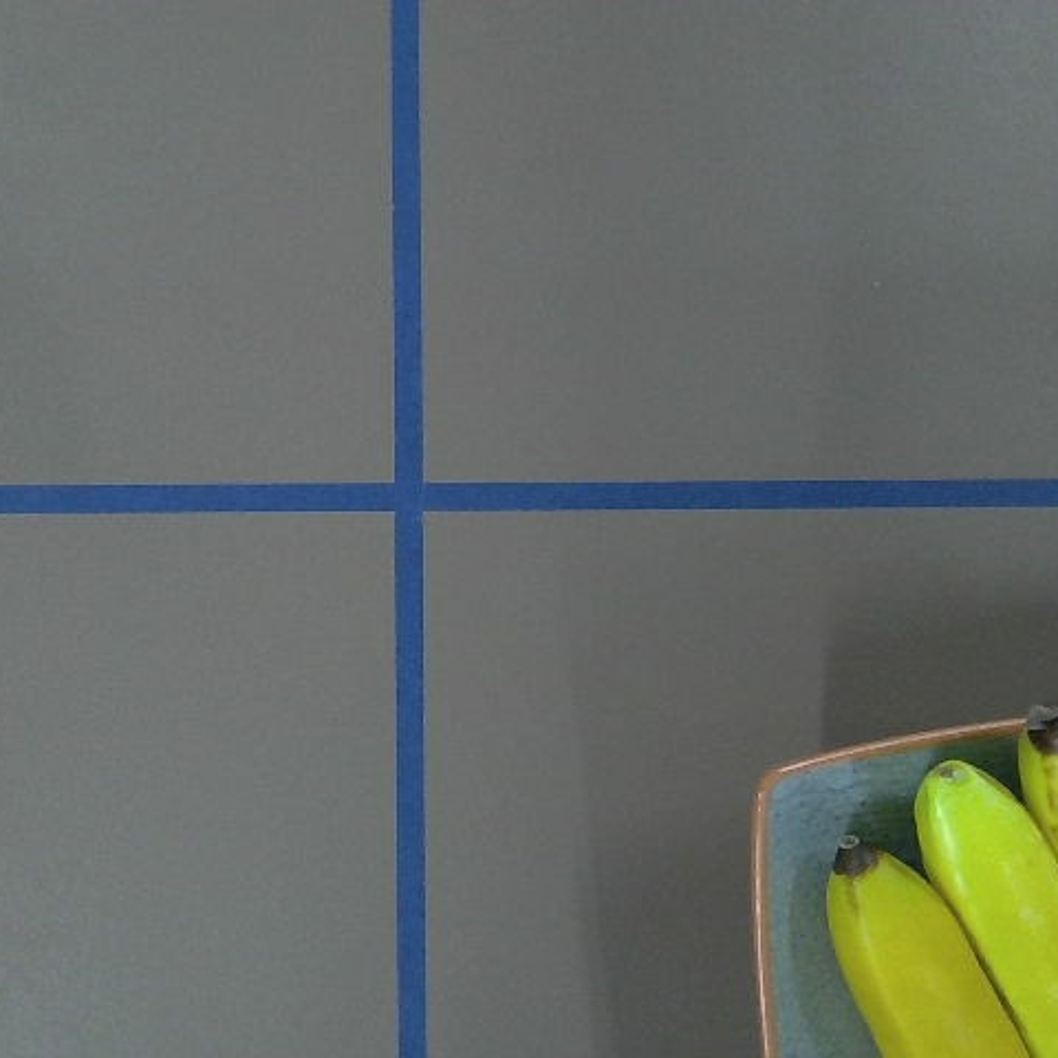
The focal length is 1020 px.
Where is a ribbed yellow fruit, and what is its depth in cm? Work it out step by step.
Pixel: (926, 997)
Opposite edges: (850, 993), (963, 932)
Size in the image = √((963 − 850)² + (993 − 932)²) = 128 px
Real size ≈ 3.8 cm
Depth = focal length × real size ÷ size in the image = 1020 × 3.8 ÷ 128 = 30.3 cm
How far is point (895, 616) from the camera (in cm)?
36.9
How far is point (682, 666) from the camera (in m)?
0.369
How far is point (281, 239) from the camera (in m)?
0.367
